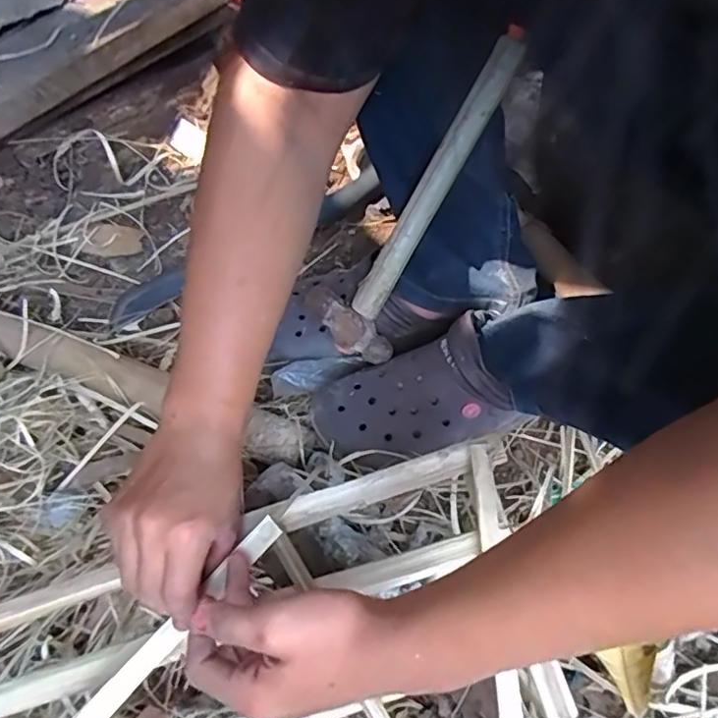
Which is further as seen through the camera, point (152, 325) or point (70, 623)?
point (152, 325)

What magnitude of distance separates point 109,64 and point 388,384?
569 mm

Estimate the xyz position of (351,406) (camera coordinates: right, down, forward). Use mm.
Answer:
(-7, 41, 505)

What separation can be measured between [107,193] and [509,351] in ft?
1.89

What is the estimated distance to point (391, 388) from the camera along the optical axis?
50.6cm

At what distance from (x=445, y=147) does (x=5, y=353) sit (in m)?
0.47

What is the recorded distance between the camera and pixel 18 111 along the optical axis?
68.7cm

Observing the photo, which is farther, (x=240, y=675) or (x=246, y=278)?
(x=246, y=278)

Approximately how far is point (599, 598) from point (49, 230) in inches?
28.59

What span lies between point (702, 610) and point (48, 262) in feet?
2.39

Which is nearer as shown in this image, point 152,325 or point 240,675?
point 240,675

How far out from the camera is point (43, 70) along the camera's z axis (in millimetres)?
682

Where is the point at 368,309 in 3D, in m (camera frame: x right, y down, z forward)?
(0.009, -0.045, 0.524)

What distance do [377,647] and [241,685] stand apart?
0.269 feet

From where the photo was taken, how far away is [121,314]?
65.6cm

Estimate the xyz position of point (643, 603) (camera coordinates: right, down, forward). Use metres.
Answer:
(0.105, 0.090, 0.212)

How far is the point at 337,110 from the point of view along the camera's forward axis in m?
0.34

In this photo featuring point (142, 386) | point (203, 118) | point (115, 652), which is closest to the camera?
point (115, 652)

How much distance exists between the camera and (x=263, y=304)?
362 millimetres

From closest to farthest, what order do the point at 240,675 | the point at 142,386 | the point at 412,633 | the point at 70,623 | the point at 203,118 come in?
1. the point at 412,633
2. the point at 240,675
3. the point at 70,623
4. the point at 142,386
5. the point at 203,118

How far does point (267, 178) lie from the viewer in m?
0.33

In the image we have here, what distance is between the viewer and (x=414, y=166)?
1.702ft

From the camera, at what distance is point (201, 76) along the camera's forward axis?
0.81 meters
